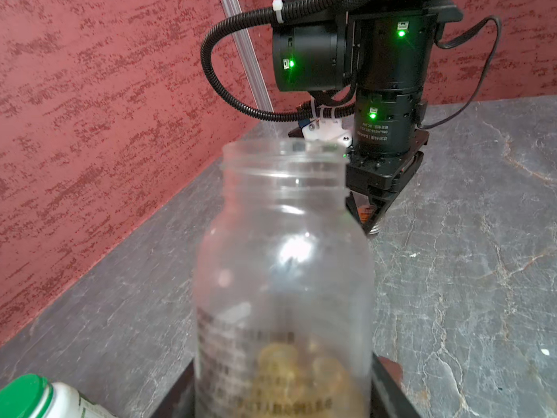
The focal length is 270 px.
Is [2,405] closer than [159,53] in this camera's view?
Yes

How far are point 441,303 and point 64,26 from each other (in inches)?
26.37

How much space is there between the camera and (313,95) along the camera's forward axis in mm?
247

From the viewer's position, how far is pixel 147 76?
580 mm

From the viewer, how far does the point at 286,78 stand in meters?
0.224

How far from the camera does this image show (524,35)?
0.467 metres

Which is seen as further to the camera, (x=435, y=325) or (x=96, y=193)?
(x=96, y=193)

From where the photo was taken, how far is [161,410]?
69 millimetres

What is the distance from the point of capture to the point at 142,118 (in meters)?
0.582

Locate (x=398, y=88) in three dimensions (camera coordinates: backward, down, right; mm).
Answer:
(-213, -90, 95)

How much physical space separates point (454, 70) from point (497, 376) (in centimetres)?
55.8

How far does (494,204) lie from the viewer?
12.57 inches

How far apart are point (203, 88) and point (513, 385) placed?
2.428ft

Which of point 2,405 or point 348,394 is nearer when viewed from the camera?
point 348,394

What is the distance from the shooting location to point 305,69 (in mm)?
216

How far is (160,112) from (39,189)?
10.57 inches

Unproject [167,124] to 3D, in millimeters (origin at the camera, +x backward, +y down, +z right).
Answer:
(-628, -182, -256)

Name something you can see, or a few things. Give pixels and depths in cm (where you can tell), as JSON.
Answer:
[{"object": "green cap", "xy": [14, 408], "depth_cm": 19.1}, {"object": "clear uncapped pill bottle", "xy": [284, 265]}]
